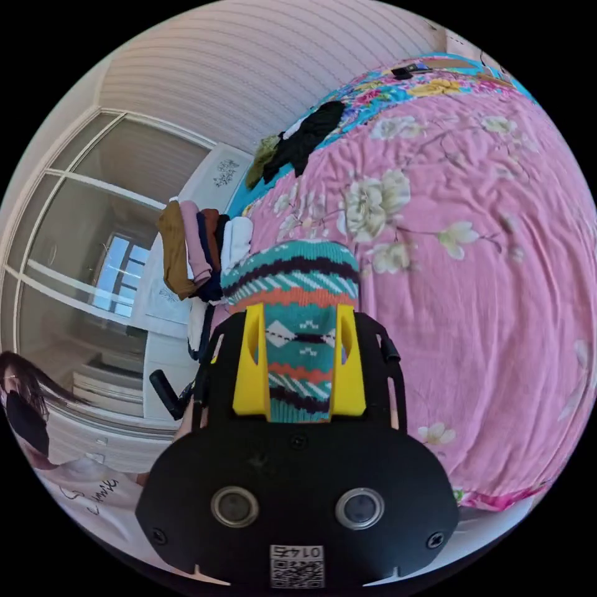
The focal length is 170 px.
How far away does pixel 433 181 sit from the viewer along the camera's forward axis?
0.646 feet

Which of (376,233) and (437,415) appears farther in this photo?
(376,233)

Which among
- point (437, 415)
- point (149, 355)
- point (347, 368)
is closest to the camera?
point (347, 368)

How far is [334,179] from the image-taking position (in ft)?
1.296

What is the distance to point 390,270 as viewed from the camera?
23.6 centimetres

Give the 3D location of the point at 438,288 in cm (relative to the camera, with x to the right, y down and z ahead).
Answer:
(17.4, -2.2, 17.9)

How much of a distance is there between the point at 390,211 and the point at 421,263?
12.0cm

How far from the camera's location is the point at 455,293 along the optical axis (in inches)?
6.34

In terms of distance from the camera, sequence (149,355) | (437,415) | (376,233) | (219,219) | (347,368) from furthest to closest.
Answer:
(149,355), (219,219), (376,233), (437,415), (347,368)

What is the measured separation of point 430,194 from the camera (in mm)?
200

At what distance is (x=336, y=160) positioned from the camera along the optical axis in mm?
401

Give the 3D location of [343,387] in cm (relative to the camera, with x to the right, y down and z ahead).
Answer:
(1.8, 3.3, 6.6)

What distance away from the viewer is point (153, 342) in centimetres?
112.4

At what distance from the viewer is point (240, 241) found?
660 millimetres

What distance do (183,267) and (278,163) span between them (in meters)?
0.733

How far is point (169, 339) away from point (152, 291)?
431 mm

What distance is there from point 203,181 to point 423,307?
1885mm

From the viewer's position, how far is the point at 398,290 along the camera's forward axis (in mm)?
221

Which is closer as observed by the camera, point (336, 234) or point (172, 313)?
point (336, 234)

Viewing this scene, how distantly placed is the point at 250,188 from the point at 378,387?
1.436 meters

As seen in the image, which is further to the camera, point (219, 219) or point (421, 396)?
point (219, 219)

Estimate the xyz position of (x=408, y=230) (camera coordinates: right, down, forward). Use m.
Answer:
(0.165, -0.115, 0.223)

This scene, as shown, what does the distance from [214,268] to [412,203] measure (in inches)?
24.56
